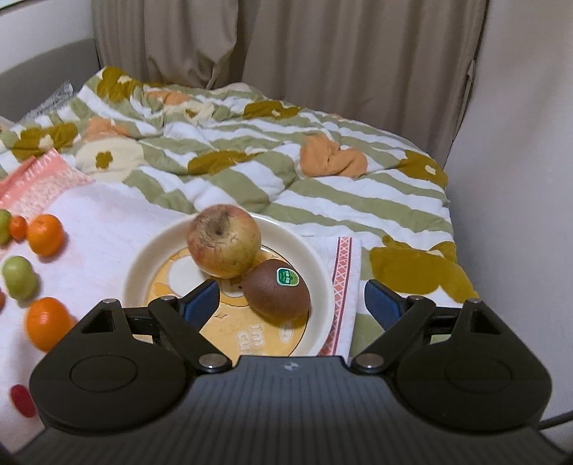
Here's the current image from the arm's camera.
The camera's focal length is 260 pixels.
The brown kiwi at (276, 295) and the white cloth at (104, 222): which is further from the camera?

white cloth

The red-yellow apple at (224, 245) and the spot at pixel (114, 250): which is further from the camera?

spot at pixel (114, 250)

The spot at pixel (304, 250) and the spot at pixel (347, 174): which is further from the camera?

spot at pixel (347, 174)

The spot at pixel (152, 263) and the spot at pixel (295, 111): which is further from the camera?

spot at pixel (295, 111)

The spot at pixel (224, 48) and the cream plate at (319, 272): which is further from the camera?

spot at pixel (224, 48)

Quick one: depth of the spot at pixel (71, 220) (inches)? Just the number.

11.7

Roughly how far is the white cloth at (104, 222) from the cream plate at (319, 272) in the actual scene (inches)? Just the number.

11.5

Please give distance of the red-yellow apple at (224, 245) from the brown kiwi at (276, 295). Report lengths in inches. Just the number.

2.5

